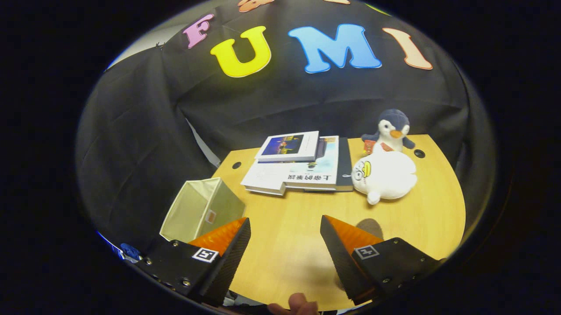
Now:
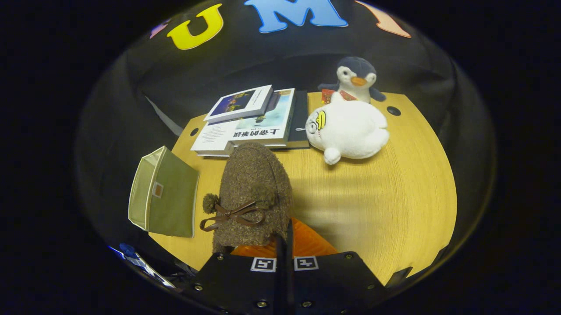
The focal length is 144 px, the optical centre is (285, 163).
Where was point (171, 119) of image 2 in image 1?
[209, 147]
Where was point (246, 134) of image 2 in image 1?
[301, 178]
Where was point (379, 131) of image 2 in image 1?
[410, 176]
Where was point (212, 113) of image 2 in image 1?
[263, 153]
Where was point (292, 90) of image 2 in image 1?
[336, 137]
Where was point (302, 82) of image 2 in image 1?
[341, 126]
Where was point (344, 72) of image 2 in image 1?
[385, 126]
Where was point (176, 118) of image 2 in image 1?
[215, 147]
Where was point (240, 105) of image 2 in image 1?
[292, 149]
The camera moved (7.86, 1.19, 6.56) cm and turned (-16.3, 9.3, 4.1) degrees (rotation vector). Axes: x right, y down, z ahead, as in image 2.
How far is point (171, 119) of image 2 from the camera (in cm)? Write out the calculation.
Same point in image 1: (209, 147)
Lens distortion: too large to triangulate
Depth ≈ 79.4 cm
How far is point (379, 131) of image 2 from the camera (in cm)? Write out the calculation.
Same point in image 1: (410, 176)
Lens distortion: too large to triangulate
Depth ≈ 24.8 cm
